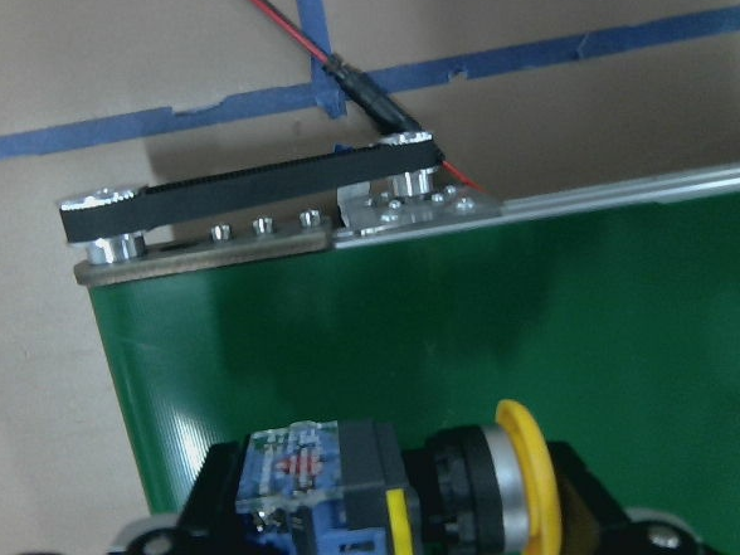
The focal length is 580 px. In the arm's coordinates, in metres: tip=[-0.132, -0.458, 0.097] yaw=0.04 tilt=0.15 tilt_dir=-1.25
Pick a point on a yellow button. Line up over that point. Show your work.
Yellow button: pixel (403, 477)
Spot straight below the gripper: (375, 409)
Gap right in the image ≈ 0.001 m
Gap up in the image ≈ 0.016 m, ignoring height (the point only appears below the landing spot because of the viewpoint)
Image right, in the arm's axes = (cos(yaw), sin(yaw)) = (cos(0.04), sin(0.04)) = (0.999, 0.040)
Image up, in the arm's axes = (-sin(yaw), cos(yaw)) = (-0.040, 0.999)
Move = gap right × image right + gap up × image up = 0.001 × (0.999, 0.040) + 0.016 × (-0.040, 0.999) = (0.000, 0.016) m
New position = tip + move = (-0.132, -0.458) + (0.000, 0.016) = (-0.132, -0.442) m
Length of the move = √(0.000² + 0.016²) = 0.016 m
Lined up before moving (within 0.02 m)? 0.016 < 0.02, so yes
